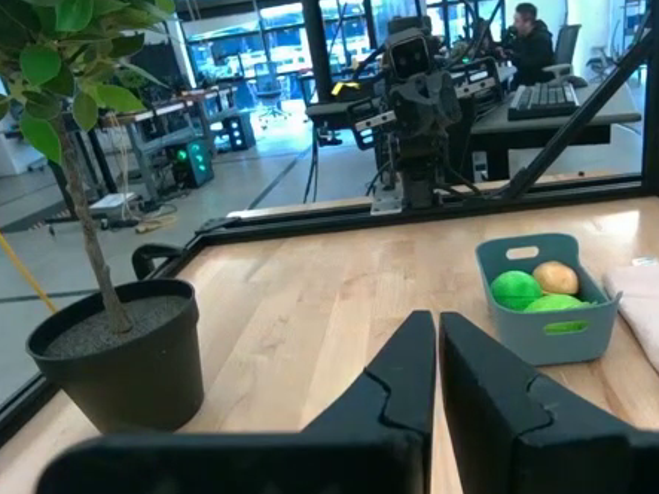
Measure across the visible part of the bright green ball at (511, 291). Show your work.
Physical size ≈ 4.0 cm
Endpoints: (497, 303), (532, 276)
Size in the image = √((532 − 497)² + (303 − 276)²) = 44 px
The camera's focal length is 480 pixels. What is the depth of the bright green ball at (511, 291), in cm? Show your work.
Distance from the camera = focal length × physical size / size in the image = 480 × 4.0 / 44 = 43.6 cm
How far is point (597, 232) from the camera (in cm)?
62.2
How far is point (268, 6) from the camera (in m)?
4.20
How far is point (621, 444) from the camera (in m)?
0.04
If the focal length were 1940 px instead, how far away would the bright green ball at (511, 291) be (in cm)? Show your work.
Distance from the camera = focal length × physical size / size in the image = 1940 × 4.0 / 44 = 176.4 cm
